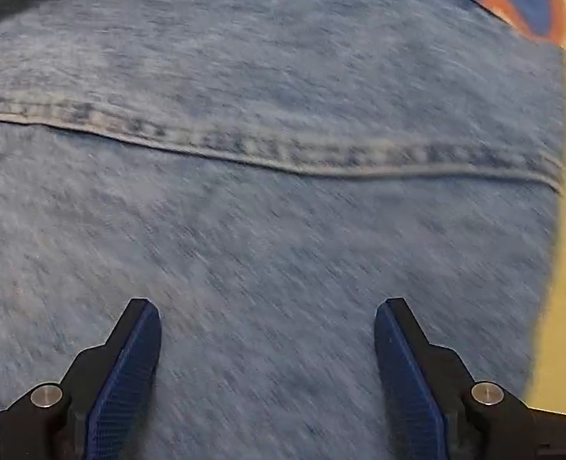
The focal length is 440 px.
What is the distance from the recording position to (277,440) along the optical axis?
112 millimetres

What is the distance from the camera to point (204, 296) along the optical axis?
0.430 feet

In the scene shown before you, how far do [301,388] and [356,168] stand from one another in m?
0.071

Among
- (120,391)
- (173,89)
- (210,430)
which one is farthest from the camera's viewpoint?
(173,89)

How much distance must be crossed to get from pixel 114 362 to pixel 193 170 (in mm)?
79

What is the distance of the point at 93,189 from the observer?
145mm

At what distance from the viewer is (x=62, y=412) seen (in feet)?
0.232

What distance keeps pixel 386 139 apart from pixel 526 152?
49 millimetres

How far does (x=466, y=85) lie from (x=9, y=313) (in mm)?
179

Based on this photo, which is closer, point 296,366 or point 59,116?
point 296,366

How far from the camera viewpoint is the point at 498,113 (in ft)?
0.454

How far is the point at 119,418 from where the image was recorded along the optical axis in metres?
0.083

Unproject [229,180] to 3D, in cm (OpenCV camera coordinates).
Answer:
(-1.8, -1.6, 14.8)

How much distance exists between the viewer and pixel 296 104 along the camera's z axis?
0.517 ft

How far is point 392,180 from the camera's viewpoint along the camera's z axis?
13.6cm

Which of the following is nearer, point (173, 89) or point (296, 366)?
point (296, 366)

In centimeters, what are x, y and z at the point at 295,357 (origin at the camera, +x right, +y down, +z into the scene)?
(0.4, 3.7, 12.3)

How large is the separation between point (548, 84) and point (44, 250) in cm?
20.7

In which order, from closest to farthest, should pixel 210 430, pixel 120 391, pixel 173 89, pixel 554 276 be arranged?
pixel 120 391, pixel 210 430, pixel 554 276, pixel 173 89

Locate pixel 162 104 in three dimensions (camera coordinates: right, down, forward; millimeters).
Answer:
(-47, -48, 162)

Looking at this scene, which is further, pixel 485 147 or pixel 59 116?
pixel 59 116

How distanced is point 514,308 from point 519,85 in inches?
3.59

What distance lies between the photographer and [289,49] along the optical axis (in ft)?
0.557
